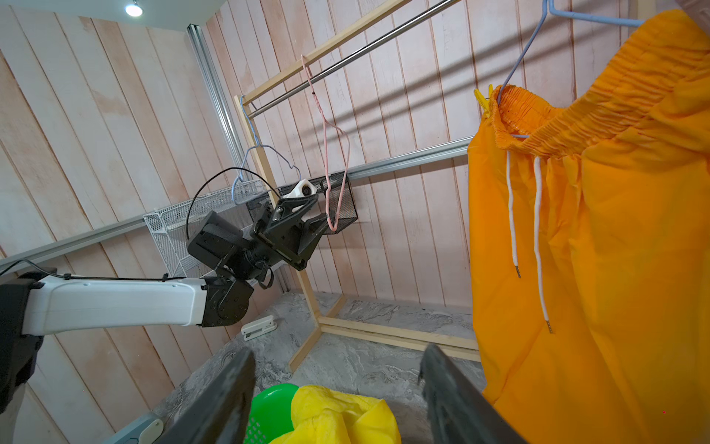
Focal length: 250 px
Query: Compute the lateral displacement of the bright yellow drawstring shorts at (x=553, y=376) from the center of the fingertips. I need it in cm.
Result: Close to 28.7 cm to the right.
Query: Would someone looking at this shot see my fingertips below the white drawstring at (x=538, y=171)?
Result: Yes.
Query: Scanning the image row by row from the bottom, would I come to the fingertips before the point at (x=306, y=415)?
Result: No.
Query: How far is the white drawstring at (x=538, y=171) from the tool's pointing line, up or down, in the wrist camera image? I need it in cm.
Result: About 0.3 cm up.
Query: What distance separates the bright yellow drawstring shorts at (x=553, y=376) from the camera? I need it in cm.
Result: 33.6 cm or so.
